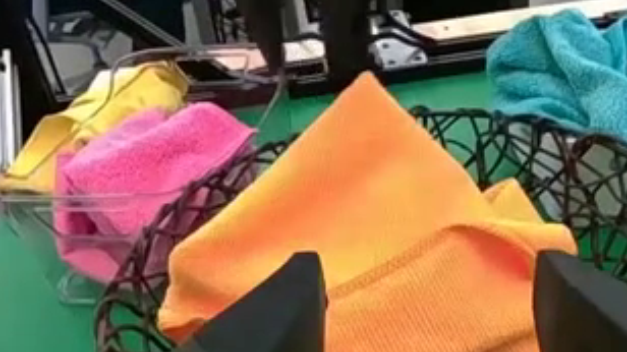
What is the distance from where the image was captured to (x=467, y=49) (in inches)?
31.88

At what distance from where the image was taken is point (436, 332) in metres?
0.265

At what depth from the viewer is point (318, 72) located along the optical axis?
791mm

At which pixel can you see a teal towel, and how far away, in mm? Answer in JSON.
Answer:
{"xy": [581, 64], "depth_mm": 476}

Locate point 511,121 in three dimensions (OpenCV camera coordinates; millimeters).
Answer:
(131, -36, 429)

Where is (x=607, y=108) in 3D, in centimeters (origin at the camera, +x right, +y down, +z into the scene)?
(20.1, -4.6, 43.7)

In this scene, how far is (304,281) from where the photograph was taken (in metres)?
0.092

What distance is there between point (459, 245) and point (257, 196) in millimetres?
93

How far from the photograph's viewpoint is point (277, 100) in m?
0.600

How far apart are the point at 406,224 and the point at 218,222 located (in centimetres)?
8.3

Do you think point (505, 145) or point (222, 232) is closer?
point (222, 232)

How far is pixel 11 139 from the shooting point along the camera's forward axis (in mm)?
711

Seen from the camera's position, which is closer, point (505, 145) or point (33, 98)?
point (505, 145)

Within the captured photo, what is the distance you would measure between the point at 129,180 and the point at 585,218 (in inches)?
12.50

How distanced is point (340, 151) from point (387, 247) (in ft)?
0.156

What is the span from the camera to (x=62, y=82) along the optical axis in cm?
81.1

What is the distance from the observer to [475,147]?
473mm

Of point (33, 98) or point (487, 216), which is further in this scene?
point (33, 98)
